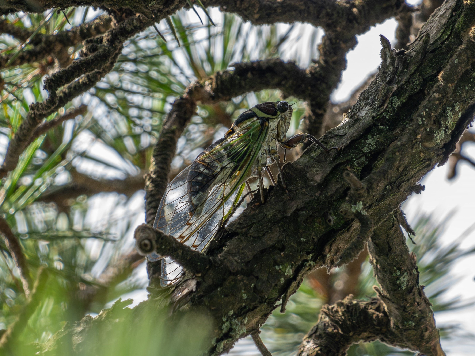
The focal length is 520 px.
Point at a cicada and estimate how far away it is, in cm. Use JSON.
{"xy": [223, 179], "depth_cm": 14.0}
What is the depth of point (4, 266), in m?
0.178
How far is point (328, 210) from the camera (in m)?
0.110
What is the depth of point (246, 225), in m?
0.111
